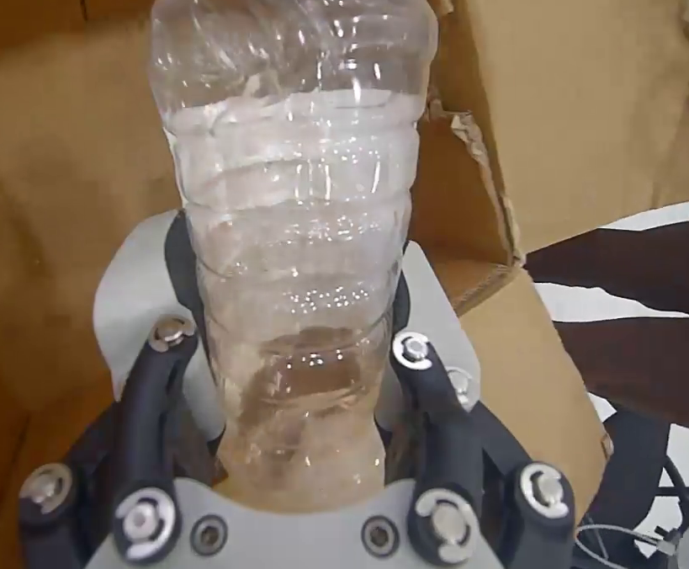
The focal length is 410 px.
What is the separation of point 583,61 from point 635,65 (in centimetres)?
3.3

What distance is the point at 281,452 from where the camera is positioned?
11.4 cm

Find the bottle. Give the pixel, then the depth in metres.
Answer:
[291,124], 0.080 metres

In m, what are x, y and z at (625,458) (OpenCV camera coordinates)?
(0.779, 0.482, 1.196)

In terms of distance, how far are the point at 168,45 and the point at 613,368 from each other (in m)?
0.886

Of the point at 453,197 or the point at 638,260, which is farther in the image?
the point at 638,260

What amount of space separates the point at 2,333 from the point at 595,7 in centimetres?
39.5

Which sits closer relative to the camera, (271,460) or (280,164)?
(280,164)

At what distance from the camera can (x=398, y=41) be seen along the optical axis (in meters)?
0.080

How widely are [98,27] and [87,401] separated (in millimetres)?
244

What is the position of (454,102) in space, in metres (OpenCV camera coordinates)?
(0.060, -0.099, 0.218)

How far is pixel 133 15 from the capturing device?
0.785 ft

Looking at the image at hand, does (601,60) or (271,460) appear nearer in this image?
(271,460)

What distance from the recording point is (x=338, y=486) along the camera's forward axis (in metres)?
0.120

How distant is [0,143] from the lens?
21.7 cm

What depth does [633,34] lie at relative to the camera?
0.692ft

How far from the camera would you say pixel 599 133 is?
227 mm

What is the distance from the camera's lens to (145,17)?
244 millimetres
